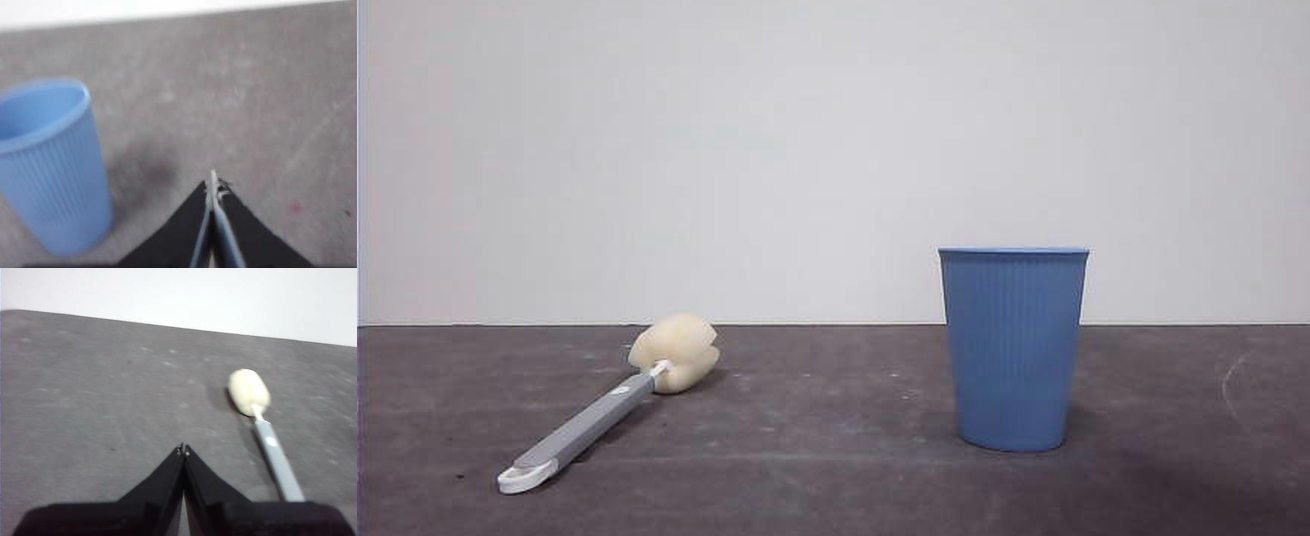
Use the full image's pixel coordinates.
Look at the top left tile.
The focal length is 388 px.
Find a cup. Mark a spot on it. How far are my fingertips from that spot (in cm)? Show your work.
Where the fingertips would meet: pixel (212, 190), depth ≈ 13.4 cm
Cup: pixel (43, 160), depth ≈ 23.5 cm
Forward = object depth - fingertip depth = 23.5 - 13.4 = 10.1 cm
Right of the fingertips ≈ -10.2 cm
Down from the fingertips ≈ 0.1 cm
Total distance = sqrt(forward^2 + right^2 + down^2) = sqrt(10.1^2 + (-10.2)^2 + 0.1^2) = 14.4 cm
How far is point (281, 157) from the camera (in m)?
0.346
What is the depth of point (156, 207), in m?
0.316
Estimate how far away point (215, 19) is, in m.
0.703
